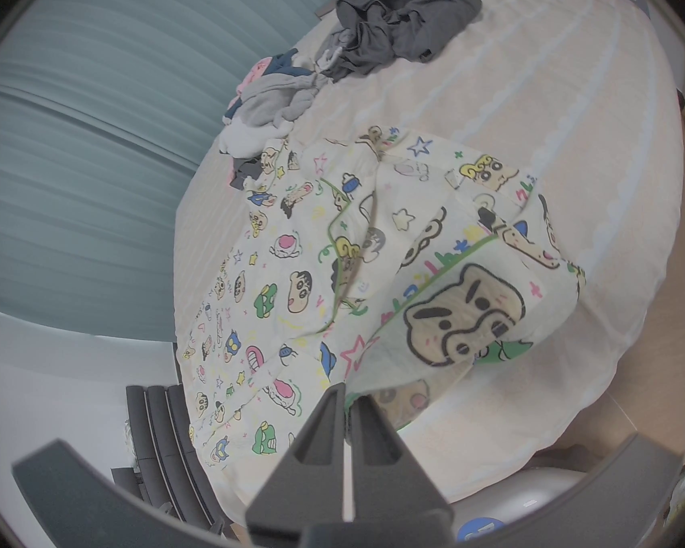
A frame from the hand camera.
How far is the spot at (310, 90) from me, looking through this camera, in mm?

352mm

Calculate the distance from the spot at (495, 195) to the spot at (310, 90). Report lengths in mm.

435mm

Please give distance of the spot at (181, 113) from the spot at (433, 206). Report lengths in mm.

1472mm

